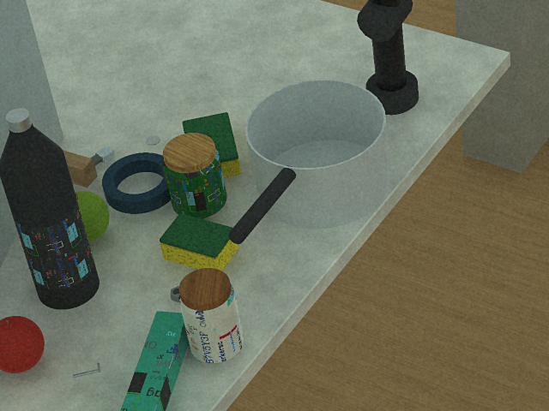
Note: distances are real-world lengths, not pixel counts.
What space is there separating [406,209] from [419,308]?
31.9cm

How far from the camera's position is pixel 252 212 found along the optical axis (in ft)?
6.80

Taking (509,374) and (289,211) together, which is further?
(509,374)

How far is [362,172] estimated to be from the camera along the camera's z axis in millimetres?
2188

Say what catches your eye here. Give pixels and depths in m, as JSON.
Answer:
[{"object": "sponge", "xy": [197, 243], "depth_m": 2.184}, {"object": "plug", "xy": [103, 155], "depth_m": 2.396}]

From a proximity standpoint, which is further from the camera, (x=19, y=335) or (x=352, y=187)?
(x=352, y=187)

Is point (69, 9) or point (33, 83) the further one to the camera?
point (69, 9)

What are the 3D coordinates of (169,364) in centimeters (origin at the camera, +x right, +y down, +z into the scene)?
(-13.5, 20.4, 202.2)

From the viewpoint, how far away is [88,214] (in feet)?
7.31

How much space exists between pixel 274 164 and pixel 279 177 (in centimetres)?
3.6

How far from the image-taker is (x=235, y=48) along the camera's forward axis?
257.9 cm

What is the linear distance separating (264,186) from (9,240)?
38.1 centimetres

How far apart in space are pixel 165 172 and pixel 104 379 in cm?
33.4

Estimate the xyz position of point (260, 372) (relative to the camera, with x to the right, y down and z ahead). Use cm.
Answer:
(-3.0, 35.1, 330.4)

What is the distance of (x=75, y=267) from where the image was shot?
7.006ft

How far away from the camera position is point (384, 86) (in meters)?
2.39

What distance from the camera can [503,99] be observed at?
11.612ft

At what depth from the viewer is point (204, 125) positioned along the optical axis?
2.38 m
